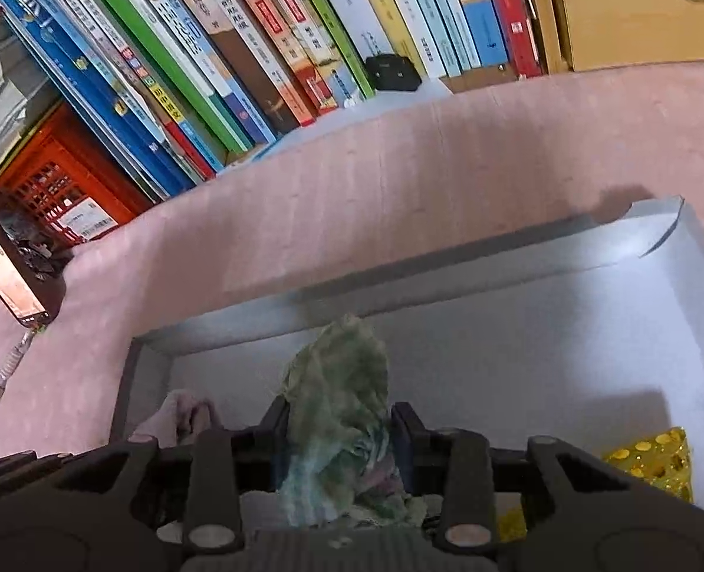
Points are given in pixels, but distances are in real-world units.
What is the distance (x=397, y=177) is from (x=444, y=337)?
11.9 cm

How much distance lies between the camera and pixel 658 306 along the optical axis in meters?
0.156

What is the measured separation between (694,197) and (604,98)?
0.317 ft

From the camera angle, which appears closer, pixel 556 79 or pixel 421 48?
pixel 556 79

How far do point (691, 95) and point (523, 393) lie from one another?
0.236 meters

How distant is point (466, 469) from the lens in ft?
0.252

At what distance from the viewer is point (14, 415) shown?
316 mm

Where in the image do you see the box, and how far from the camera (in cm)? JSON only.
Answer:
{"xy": [465, 259], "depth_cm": 18.3}

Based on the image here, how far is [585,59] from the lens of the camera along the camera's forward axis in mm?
243

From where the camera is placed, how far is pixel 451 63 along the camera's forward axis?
30.9 centimetres

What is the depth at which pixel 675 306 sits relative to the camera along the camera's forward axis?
0.499ft

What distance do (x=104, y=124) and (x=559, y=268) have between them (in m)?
0.356

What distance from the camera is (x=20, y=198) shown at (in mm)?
348

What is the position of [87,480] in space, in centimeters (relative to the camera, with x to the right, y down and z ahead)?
(-5.1, 3.7, 6.8)

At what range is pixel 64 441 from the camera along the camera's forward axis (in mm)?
265

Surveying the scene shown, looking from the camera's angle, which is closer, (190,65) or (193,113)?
(190,65)

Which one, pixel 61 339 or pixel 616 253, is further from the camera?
pixel 61 339

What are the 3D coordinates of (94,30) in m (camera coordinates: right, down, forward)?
(-0.190, -0.194, 0.247)

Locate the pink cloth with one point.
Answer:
(182,413)
